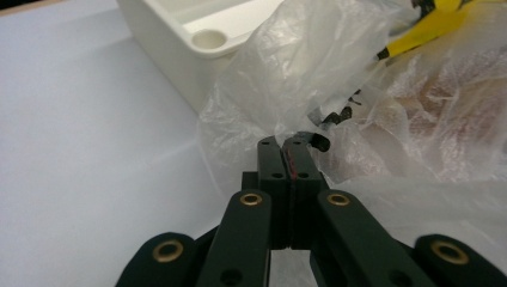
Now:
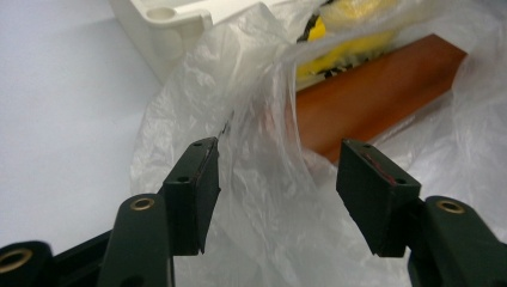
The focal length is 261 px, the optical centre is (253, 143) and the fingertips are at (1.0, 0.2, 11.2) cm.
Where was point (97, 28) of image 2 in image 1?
[114, 50]
